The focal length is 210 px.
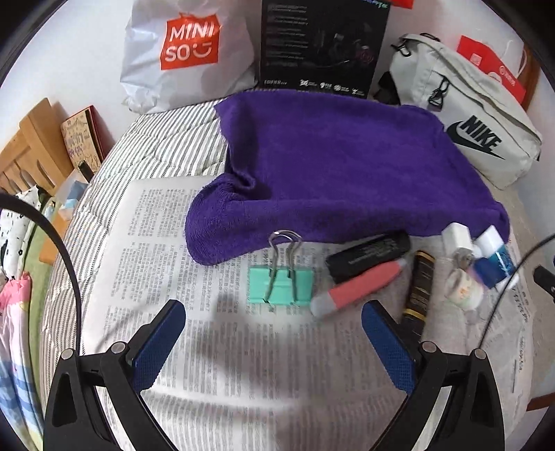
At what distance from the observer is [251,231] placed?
145 mm

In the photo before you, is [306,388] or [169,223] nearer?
[306,388]

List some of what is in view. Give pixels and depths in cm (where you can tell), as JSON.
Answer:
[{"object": "newspaper", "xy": [215, 347], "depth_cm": 12.3}, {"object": "pink marker", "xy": [357, 288], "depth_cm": 13.6}, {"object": "white adapter", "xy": [457, 239], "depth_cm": 14.5}, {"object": "purple towel", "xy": [347, 166], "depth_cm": 20.6}, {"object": "green binder clip", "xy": [282, 284], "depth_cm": 13.4}, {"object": "small pale jar", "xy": [465, 289]}]

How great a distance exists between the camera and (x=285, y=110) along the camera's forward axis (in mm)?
246

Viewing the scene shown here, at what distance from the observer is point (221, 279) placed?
14.7 centimetres

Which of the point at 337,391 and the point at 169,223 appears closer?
the point at 337,391

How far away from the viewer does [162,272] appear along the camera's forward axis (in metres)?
0.146

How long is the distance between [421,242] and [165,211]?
240 mm

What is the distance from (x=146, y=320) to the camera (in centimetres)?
12.6

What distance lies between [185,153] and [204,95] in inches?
5.61

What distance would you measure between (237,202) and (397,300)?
0.459 feet

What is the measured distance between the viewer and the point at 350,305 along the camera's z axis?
140 millimetres

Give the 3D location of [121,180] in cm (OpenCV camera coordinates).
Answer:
(-18.3, -7.3, 20.1)

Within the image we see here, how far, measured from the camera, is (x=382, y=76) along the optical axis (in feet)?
1.078

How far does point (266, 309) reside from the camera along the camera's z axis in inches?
5.45

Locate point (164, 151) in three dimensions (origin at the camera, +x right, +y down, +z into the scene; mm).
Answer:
(-137, -111, 224)

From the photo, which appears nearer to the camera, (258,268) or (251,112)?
(258,268)

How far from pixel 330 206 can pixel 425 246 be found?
0.375 feet
